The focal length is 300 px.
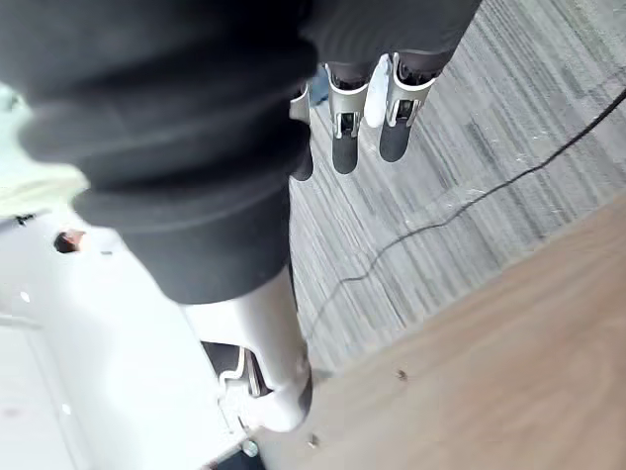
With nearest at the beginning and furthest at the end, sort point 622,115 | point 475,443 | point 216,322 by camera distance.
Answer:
point 216,322 → point 475,443 → point 622,115

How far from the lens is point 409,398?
0.267 meters

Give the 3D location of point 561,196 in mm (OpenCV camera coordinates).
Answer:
(533, -82, 658)

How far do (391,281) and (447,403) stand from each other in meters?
0.621

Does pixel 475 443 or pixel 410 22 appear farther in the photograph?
pixel 475 443

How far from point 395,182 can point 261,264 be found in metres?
0.867

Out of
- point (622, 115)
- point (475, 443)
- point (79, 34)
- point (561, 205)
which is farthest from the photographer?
point (561, 205)

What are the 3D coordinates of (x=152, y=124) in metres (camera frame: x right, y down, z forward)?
(-0.023, -0.016, 0.042)

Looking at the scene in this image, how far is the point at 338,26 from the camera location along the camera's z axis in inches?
2.84

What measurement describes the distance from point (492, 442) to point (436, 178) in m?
0.704

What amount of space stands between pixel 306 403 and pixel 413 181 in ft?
2.769

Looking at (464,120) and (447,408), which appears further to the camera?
(464,120)

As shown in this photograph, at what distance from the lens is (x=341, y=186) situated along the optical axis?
0.909 meters

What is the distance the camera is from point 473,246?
81.8 centimetres

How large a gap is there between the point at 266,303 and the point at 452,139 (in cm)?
89.2

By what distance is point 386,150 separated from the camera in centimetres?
18.0

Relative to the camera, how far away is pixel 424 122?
853 mm

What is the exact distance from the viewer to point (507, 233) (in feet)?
2.552

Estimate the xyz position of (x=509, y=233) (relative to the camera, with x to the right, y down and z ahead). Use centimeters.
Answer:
(50.0, -0.4, 77.6)

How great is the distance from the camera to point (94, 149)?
0.144ft

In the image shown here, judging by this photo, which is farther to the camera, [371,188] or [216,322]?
[371,188]

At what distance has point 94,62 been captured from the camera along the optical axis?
3.9 cm

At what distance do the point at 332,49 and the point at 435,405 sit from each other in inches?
11.64
